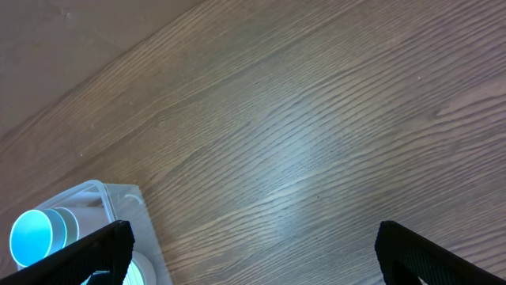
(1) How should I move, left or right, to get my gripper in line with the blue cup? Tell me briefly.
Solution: Left for the blue cup.
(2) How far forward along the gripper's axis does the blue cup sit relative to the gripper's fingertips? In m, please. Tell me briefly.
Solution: Around 0.198 meters forward.
